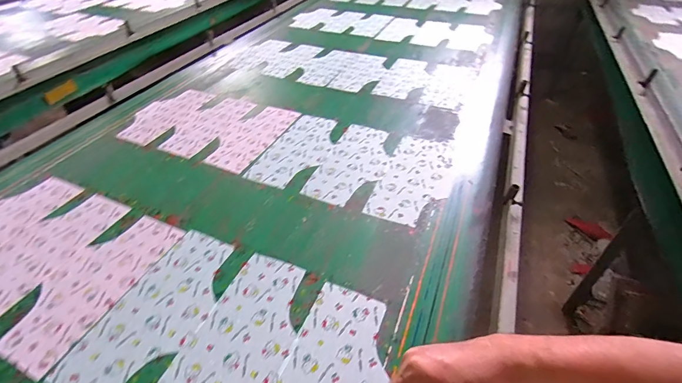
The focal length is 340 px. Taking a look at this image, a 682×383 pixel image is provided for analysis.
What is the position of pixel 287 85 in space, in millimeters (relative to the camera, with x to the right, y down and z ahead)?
(-205, -403, 1306)

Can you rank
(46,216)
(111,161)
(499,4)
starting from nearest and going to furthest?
(46,216)
(111,161)
(499,4)

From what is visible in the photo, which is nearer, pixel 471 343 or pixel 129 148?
pixel 471 343

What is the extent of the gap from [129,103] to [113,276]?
849 mm

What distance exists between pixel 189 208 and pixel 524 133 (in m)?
0.945

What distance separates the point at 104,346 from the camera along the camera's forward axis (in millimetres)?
569

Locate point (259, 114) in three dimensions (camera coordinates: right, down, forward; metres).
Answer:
(-0.267, -0.252, 1.126)

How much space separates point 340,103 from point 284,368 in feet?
2.919

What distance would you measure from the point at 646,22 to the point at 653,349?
227.4 cm

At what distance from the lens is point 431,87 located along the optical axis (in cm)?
125.6

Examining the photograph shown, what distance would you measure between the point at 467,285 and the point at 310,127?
0.648 metres

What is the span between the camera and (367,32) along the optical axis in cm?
177.3

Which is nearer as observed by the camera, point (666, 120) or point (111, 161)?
point (111, 161)

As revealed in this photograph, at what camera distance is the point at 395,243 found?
2.353ft

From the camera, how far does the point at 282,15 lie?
2.041 m

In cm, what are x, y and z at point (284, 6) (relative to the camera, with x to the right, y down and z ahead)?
(-34.6, -112.7, 209.4)

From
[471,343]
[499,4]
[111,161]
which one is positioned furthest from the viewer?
[499,4]

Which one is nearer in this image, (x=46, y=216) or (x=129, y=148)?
(x=46, y=216)

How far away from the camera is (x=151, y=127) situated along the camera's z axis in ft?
3.570

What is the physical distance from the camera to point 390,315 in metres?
0.593

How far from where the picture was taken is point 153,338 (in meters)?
0.578

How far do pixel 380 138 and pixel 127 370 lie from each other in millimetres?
780

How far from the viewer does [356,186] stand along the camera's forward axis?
0.846 m
